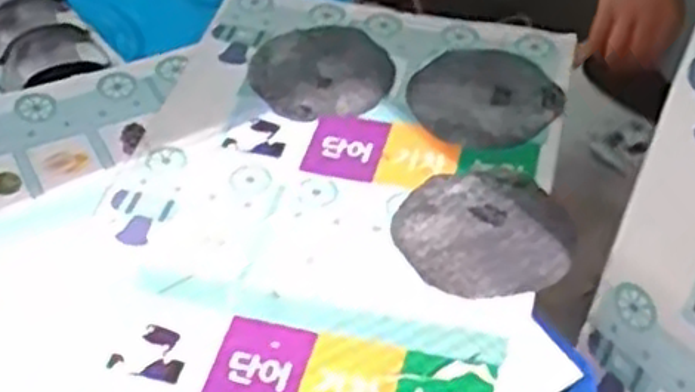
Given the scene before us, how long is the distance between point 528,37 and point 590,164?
192 mm

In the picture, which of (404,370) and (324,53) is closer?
(404,370)

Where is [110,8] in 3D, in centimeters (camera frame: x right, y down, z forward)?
(-36.4, -28.8, 142.0)

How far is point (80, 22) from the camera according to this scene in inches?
52.92

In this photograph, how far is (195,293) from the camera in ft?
2.55

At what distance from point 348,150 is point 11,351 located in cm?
35.4

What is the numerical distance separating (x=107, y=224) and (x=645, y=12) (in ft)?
2.08

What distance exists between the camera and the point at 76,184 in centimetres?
86.1

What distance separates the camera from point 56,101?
935mm

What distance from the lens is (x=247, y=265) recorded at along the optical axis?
2.621 feet

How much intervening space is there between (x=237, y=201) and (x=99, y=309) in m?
0.16

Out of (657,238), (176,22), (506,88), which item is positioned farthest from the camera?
(176,22)

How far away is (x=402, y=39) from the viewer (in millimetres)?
1028

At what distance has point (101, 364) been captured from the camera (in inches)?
28.79

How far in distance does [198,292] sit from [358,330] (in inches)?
5.50

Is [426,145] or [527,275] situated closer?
[527,275]

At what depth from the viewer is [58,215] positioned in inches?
32.78

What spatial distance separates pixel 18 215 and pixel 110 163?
99mm

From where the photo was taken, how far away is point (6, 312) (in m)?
0.77

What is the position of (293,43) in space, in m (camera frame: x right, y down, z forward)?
(-0.059, -0.167, 1.023)

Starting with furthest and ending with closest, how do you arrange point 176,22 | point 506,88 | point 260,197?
point 176,22
point 506,88
point 260,197

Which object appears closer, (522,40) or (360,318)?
(360,318)

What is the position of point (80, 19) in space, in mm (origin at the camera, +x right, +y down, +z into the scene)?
(-390, -257, 1350)
